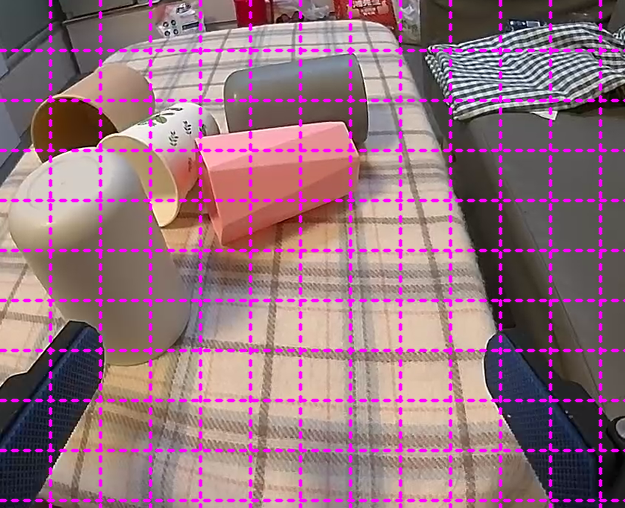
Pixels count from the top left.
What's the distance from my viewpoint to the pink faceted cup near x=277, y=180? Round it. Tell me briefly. It's 27 cm away.
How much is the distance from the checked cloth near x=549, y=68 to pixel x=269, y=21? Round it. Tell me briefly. Close to 113 cm.
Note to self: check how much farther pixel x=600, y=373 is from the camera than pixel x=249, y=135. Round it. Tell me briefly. 13 cm farther.
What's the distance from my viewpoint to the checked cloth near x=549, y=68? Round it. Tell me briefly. Depth: 77 cm.
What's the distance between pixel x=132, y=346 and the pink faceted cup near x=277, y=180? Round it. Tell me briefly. Best guess: 13 cm.
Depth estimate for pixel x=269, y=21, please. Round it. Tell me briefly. Around 156 cm.
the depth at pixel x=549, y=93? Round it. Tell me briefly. About 75 cm from the camera.
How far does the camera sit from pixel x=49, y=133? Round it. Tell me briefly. I'd say 33 cm.
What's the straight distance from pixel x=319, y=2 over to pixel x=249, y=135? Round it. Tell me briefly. The distance is about 178 cm.
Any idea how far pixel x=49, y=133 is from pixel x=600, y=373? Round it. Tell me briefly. Roughly 58 cm in a straight line.
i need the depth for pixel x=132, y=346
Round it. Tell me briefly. Approximately 22 cm.
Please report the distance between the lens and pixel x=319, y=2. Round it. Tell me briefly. Maybe 175 cm.
